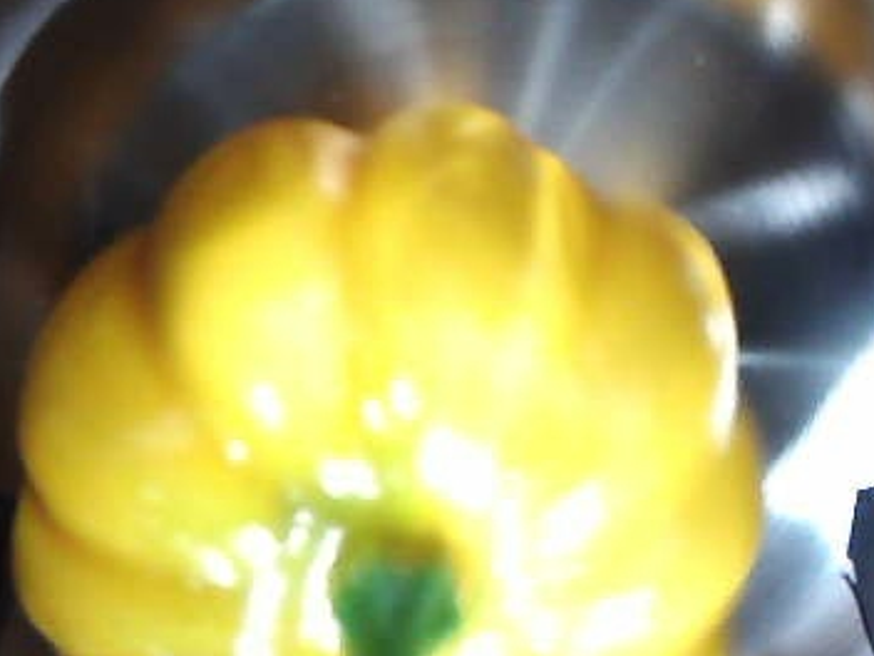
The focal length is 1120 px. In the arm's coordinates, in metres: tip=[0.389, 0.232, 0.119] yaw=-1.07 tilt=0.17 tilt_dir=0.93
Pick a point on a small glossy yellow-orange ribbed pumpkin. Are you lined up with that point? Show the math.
Small glossy yellow-orange ribbed pumpkin: pixel (388, 485)
Where the gripper would land: (441, 526)
Offset right in the picture: about -0.003 m
Offset up in the picture: about 0.016 m
Picture right, in the arm's axes = (cos(yaw), sin(yaw)) = (cos(-1.07), sin(-1.07)) = (0.480, -0.877)
Picture up, in the arm's axes = (-sin(yaw), cos(yaw)) = (0.877, 0.480)
Move = offset right * picture right + offset up * picture up = -0.003 * (0.480, -0.877) + 0.016 * (0.877, 0.480) = (0.013, 0.010) m
Goal = tip + move = (0.389, 0.232) + (0.013, 0.010) = (0.402, 0.242) m
Length of the move = sqrt(0.013^2 + 0.010^2) = 0.016 m
Lined up (within 0.02 m)? 0.016 < 0.02, so yes
